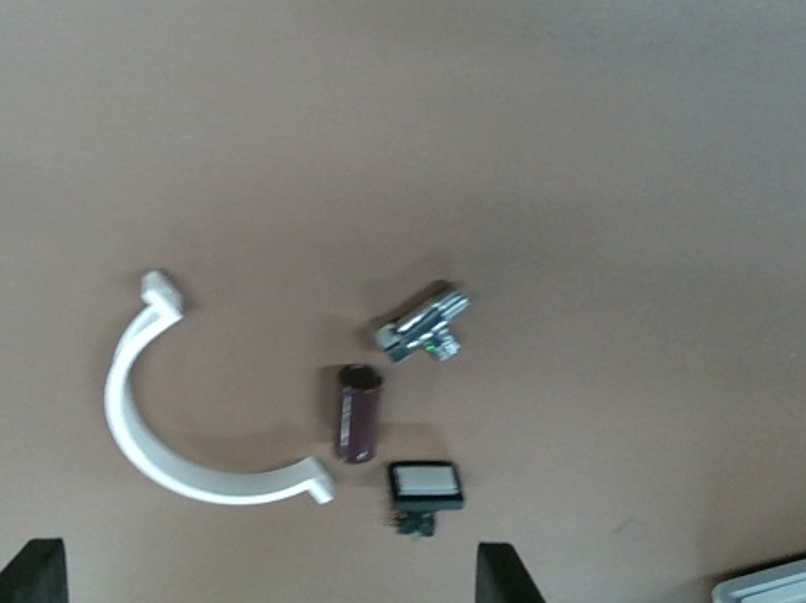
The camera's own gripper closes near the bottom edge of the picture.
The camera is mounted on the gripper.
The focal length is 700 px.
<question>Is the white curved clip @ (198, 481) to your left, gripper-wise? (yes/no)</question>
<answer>Yes</answer>
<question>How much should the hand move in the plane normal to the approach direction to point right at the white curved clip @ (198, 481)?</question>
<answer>Left 0.071 m, down 0.079 m</answer>
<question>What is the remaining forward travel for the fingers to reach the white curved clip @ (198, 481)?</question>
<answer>0.311 m</answer>
